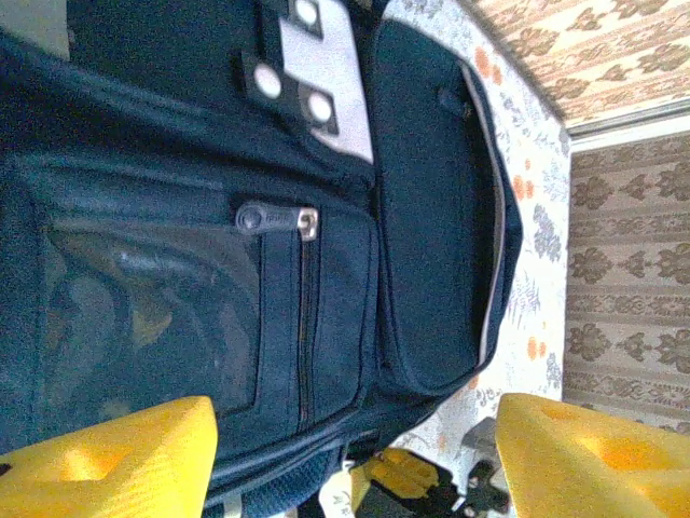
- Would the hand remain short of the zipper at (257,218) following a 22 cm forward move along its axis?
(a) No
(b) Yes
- (a)
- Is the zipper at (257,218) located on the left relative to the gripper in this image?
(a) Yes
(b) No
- (a)
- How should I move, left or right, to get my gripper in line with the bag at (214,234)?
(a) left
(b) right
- (a)
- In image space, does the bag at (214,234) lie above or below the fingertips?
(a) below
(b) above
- (b)
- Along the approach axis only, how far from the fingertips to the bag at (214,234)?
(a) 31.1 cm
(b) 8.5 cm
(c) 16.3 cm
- (b)
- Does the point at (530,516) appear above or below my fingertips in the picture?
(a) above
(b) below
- (b)
